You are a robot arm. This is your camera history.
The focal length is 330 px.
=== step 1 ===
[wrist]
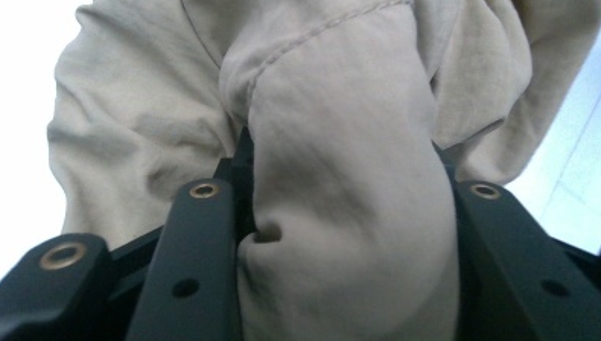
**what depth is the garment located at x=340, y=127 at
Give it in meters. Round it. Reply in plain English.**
From the lens, the garment located at x=340, y=127 is about 0.07 metres away.

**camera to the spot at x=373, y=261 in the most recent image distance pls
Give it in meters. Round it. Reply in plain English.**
The spot at x=373, y=261 in the most recent image sits 0.06 metres from the camera.

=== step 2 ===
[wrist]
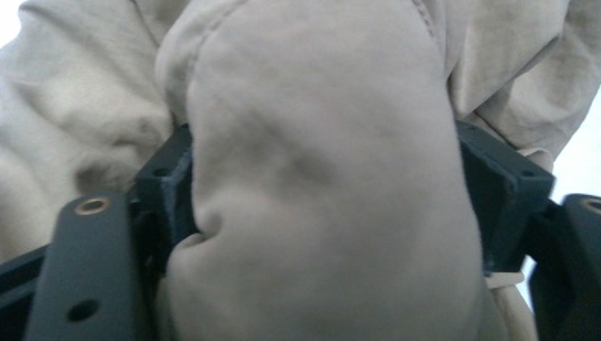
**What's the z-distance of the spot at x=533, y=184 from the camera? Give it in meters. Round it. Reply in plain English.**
From the lens, the spot at x=533, y=184 is about 0.07 metres away.

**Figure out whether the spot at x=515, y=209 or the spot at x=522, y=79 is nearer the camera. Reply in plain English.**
From the camera's viewpoint, the closer of the spot at x=522, y=79 and the spot at x=515, y=209 is the spot at x=515, y=209.

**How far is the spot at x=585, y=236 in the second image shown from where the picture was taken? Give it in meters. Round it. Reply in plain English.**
Looking through the camera, the spot at x=585, y=236 in the second image shown is about 0.06 metres away.

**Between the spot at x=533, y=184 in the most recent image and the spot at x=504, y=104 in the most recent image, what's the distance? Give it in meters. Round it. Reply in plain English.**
From the spot at x=533, y=184 in the most recent image to the spot at x=504, y=104 in the most recent image it is 0.04 metres.

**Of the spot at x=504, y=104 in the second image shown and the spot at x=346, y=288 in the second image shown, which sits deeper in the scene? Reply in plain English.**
Of the spot at x=504, y=104 in the second image shown and the spot at x=346, y=288 in the second image shown, the more remote from the camera is the spot at x=504, y=104 in the second image shown.

